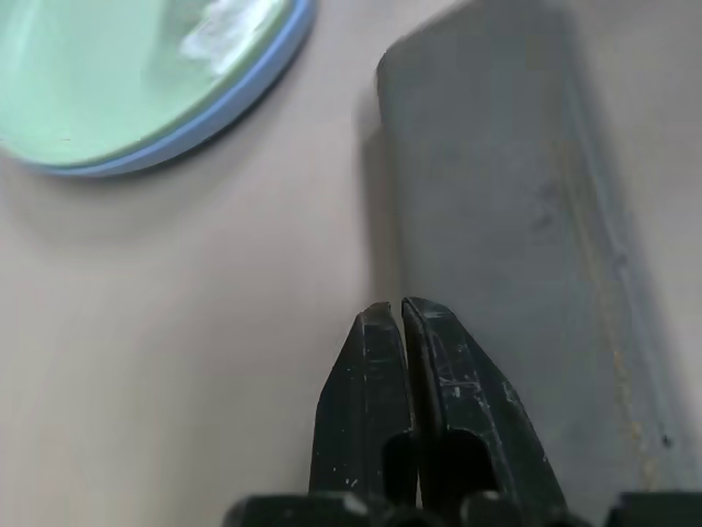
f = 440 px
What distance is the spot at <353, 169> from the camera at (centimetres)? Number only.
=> 16.2
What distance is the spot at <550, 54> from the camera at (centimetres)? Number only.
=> 11.3
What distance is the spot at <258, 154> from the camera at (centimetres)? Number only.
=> 17.8
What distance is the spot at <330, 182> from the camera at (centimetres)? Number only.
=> 16.4
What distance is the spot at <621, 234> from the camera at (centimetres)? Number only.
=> 9.9
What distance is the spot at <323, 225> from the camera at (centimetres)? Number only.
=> 16.2
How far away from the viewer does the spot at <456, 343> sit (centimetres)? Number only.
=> 7.7
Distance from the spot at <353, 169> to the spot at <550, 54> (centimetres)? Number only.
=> 7.4
